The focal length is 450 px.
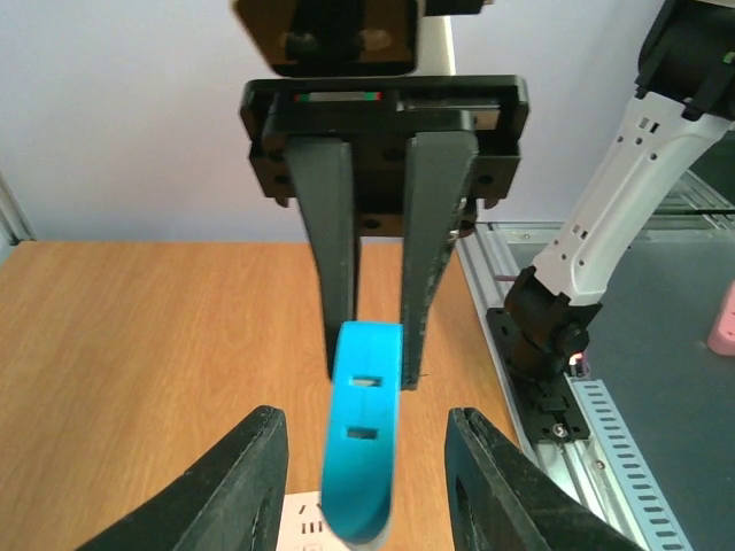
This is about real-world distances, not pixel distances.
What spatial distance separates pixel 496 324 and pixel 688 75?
1.161 feet

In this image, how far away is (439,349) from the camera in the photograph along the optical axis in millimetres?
585

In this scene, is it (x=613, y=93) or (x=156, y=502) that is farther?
(x=613, y=93)

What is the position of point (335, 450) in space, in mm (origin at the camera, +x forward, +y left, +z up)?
(101, 6, -40)

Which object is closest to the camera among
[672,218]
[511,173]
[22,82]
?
[511,173]

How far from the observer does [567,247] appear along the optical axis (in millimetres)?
439

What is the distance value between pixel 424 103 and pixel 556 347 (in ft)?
1.294

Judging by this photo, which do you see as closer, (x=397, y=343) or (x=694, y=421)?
(x=397, y=343)

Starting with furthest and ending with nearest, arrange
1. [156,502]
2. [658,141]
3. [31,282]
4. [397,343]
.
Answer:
[31,282] → [658,141] → [397,343] → [156,502]

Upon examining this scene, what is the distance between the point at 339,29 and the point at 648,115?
13.70 inches

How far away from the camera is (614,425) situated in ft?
1.670

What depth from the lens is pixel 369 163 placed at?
15.6 cm

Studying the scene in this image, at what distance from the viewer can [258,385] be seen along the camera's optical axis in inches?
20.91

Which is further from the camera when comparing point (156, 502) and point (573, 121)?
point (573, 121)

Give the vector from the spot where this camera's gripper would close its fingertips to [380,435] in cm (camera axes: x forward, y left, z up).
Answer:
(0.7, -0.3, -0.3)

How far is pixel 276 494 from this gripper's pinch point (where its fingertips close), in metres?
0.024

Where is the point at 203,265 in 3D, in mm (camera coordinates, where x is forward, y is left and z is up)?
(683, 243, 10)

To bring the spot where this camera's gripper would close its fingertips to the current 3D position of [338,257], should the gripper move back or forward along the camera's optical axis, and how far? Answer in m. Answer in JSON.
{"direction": "forward", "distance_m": 0.044}

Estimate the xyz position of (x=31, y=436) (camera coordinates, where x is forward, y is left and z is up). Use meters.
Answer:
(0.470, 0.351, -0.174)

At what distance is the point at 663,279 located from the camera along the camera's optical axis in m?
0.704

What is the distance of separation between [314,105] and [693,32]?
335mm

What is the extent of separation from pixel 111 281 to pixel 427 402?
0.478 m

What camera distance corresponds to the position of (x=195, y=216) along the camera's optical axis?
2.400 feet

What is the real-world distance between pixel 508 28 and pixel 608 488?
0.566 m

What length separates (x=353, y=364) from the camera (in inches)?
4.52

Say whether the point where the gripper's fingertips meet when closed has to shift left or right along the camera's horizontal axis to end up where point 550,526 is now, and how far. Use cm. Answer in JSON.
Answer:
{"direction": "right", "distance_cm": 2.2}

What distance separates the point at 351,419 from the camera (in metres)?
0.105
